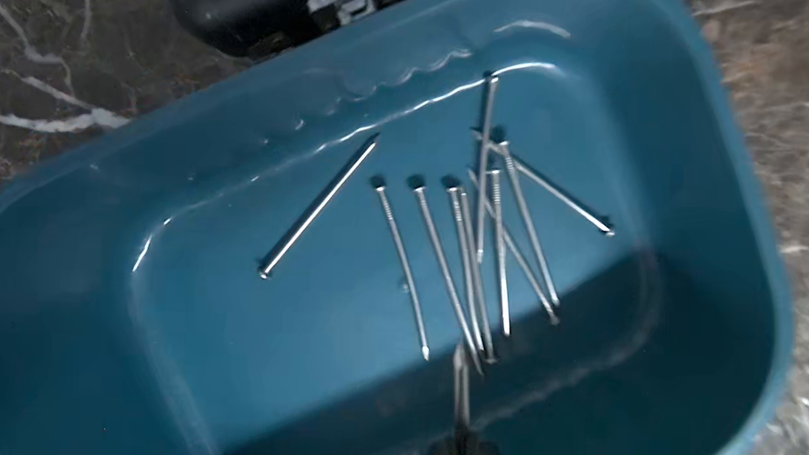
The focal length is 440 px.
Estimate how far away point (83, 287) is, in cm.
17.5
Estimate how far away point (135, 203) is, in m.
0.173
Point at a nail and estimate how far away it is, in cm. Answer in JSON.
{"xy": [368, 147], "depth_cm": 19.2}
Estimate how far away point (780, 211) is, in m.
0.207
